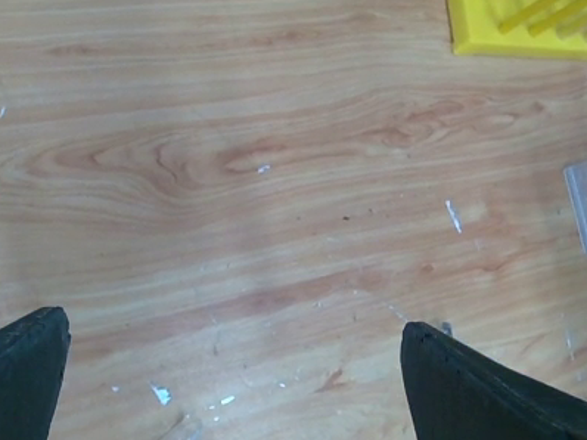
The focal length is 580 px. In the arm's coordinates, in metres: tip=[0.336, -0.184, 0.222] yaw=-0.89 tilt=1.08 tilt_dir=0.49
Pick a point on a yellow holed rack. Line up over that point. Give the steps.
Yellow holed rack: at (512, 8)
Going straight down, the gripper lands at: (122, 342)
Error right in the image ≈ 0.293 m
Error up in the image ≈ 0.274 m
Image right, in the arm's axes = (cos(yaw), sin(yaw)) = (cos(-0.89), sin(-0.89)) = (0.629, -0.777)
Image up, in the arm's axes = (-sin(yaw), cos(yaw)) = (0.777, 0.629)
Move = error right × image right + error up × image up = 0.293 × (0.629, -0.777) + 0.274 × (0.777, 0.629) = (0.397, -0.055) m
Target = tip + move = (0.336, -0.184) + (0.397, -0.055) = (0.733, -0.239) m
Distance to move = √(0.397² + (-0.055)²) = 0.401 m
Lined up to begin with (within 0.02 m)? 0.401 ≥ 0.02, so no
